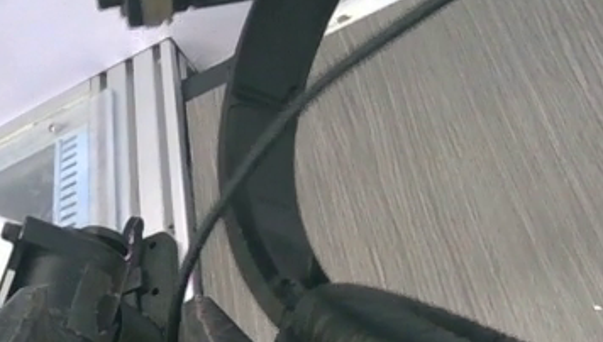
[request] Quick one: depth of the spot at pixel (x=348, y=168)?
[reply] About 20.2 in
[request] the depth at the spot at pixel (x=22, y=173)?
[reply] About 26.0 in
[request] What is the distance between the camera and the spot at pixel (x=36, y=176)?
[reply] About 25.5 in
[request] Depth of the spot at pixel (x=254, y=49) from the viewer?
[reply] About 7.8 in
